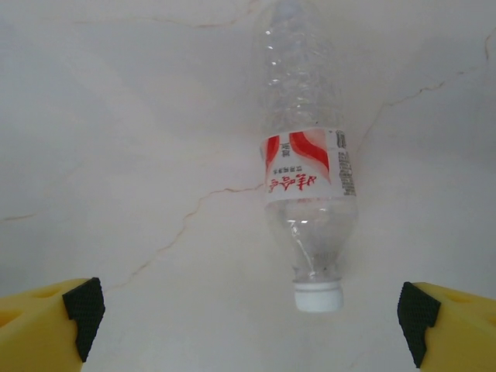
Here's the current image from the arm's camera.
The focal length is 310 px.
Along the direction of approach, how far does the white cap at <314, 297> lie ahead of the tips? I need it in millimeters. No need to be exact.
75 mm
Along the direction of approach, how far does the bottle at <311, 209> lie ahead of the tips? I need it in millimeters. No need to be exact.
98 mm
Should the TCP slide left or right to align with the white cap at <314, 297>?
Right
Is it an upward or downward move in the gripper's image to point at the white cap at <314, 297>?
Down
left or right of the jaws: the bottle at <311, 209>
Right
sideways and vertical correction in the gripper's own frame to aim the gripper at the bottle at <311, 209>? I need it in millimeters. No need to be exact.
Right: 39 mm, down: 28 mm
